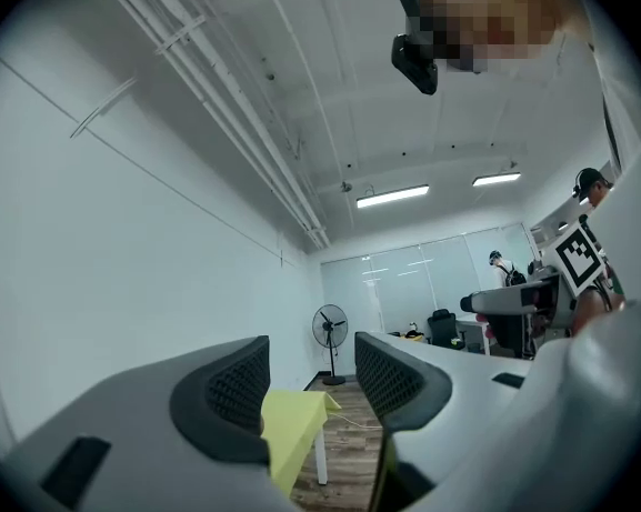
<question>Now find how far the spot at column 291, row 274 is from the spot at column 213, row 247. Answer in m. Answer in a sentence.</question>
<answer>The spot at column 213, row 247 and the spot at column 291, row 274 are 1.54 m apart.</answer>
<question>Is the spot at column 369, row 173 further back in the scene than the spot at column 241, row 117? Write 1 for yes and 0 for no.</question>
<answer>1</answer>
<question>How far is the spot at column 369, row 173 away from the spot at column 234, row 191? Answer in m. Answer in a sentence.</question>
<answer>Between the spot at column 369, row 173 and the spot at column 234, row 191, the distance is 2.23 m.</answer>
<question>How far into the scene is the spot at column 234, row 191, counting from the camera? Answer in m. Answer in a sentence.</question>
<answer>The camera depth at the spot at column 234, row 191 is 1.59 m.</answer>
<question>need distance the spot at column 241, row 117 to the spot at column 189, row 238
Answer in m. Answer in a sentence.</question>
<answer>The straight-line distance between the spot at column 241, row 117 and the spot at column 189, row 238 is 1.06 m.</answer>
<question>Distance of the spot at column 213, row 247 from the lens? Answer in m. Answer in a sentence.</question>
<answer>From the lens, the spot at column 213, row 247 is about 1.20 m away.</answer>
